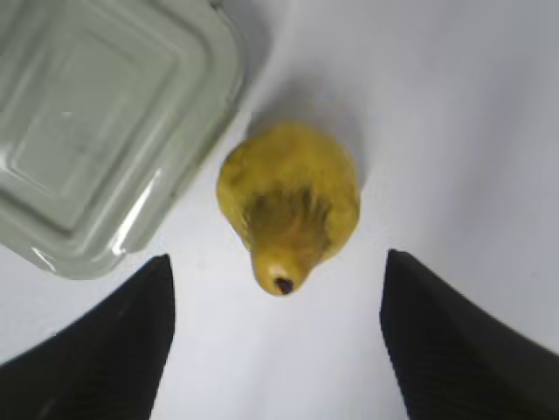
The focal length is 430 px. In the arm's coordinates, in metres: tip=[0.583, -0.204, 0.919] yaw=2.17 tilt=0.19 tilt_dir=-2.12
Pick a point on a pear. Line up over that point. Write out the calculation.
Pear: pixel (293, 198)
Where the gripper would land: (284, 231)
Offset right in the image ≈ 0.003 m
Offset up in the image ≈ 0.009 m
Image right, in the arm's axes = (cos(yaw), sin(yaw)) = (cos(2.17), sin(2.17)) = (-0.564, 0.826)
Image up, in the arm's axes = (-sin(yaw), cos(yaw)) = (-0.826, -0.564)
Move = offset right · image right + offset up · image up = 0.003 · (-0.564, 0.826) + 0.009 · (-0.826, -0.564) = (-0.009, -0.003) m
New position = tip + move = (0.583, -0.204) + (-0.009, -0.003) = (0.574, -0.207) m
Length of the move = √((-0.009)² + (-0.003)²) = 0.009 m
Lined up to begin with (within 0.02 m)? 0.009 < 0.02, so yes
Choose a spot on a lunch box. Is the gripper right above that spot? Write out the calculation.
Lunch box: pixel (96, 131)
Where the gripper would land: (284, 231)
Offset right in the image ≈ -0.081 m
Offset up in the image ≈ 0.034 m
Image right, in the arm's axes = (cos(yaw), sin(yaw)) = (cos(2.17), sin(2.17)) = (-0.564, 0.826)
Image up, in the arm's axes = (-sin(yaw), cos(yaw)) = (-0.826, -0.564)
Move = offset right · image right + offset up · image up = -0.081 · (-0.564, 0.826) + 0.034 · (-0.826, -0.564) = (0.018, -0.086) m
New position = tip + move = (0.583, -0.204) + (0.018, -0.086) = (0.601, -0.290) m
Length of the move = √(0.018² + (-0.086)²) = 0.088 m
Lined up (within 0.02 m)? 0.088 ≥ 0.02, so no
